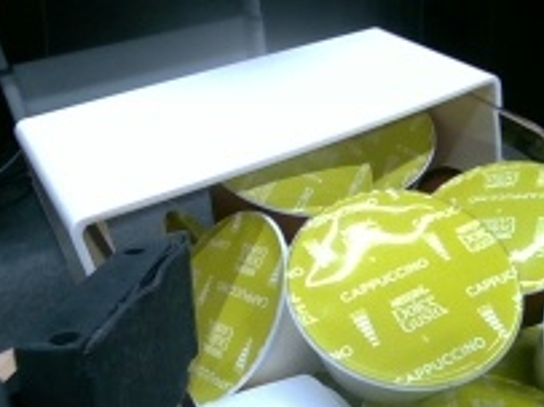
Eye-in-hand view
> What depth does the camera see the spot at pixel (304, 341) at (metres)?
Somewhere near 0.137 m.
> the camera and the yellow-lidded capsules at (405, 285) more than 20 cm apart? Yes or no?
no
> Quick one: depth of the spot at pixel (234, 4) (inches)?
Roughly 75.0 in from the viewpoint.
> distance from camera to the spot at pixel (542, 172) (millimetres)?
Roughly 167 mm from the viewpoint.
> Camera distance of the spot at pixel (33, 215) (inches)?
About 69.3 in.
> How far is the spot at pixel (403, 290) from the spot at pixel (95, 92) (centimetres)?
Straight line: 177.9 cm.
